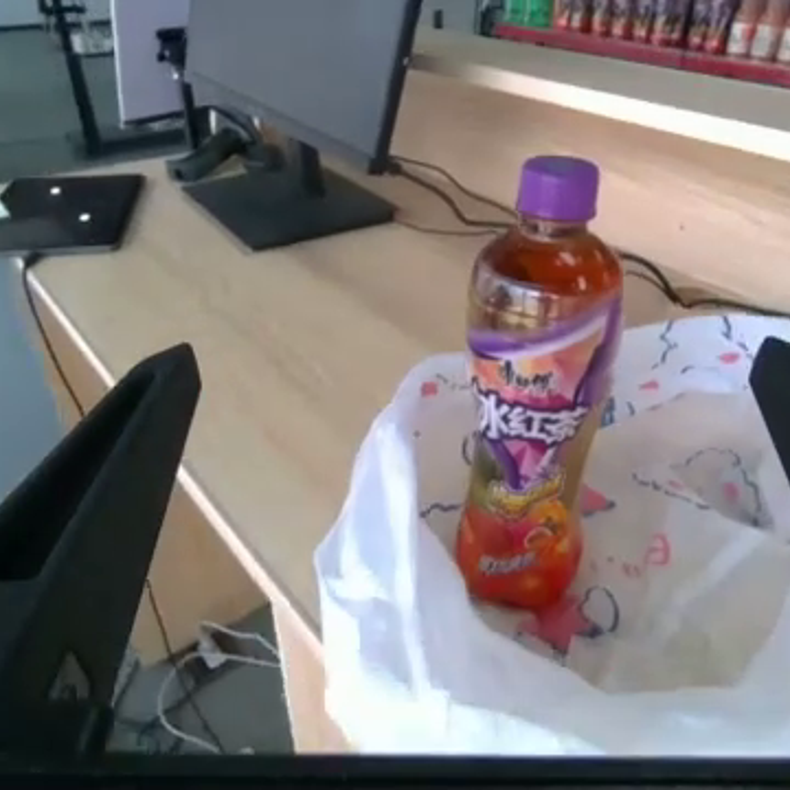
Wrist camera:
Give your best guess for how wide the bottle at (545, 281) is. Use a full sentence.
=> The true width of the bottle at (545, 281) is 4.3 cm.
